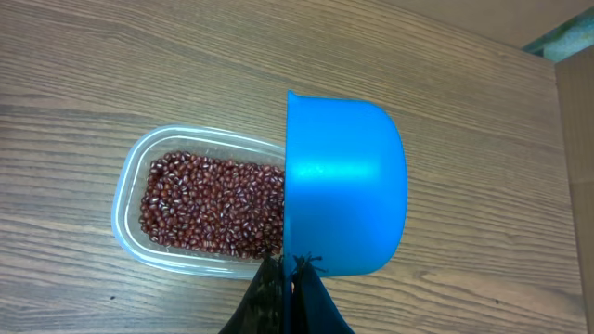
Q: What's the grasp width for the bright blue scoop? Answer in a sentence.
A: Side to side, the width of the bright blue scoop is about 4.5 centimeters.
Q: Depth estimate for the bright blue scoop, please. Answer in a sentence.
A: In camera coordinates, the bright blue scoop has a depth of 10.6 centimeters.
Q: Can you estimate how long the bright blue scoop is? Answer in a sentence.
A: The actual length of the bright blue scoop is close to 7.1 centimeters.
